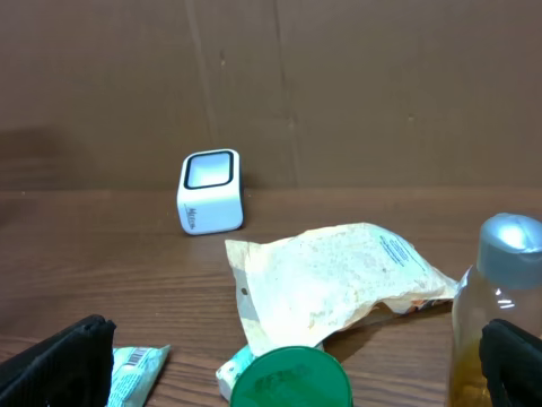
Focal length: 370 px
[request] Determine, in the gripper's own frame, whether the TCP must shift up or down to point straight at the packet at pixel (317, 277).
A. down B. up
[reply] A.
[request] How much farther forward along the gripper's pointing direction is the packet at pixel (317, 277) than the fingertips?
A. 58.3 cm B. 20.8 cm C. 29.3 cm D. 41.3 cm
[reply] B.
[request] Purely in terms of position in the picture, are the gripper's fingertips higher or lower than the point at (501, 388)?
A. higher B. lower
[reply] A.
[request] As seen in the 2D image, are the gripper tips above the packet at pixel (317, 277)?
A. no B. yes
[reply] A.
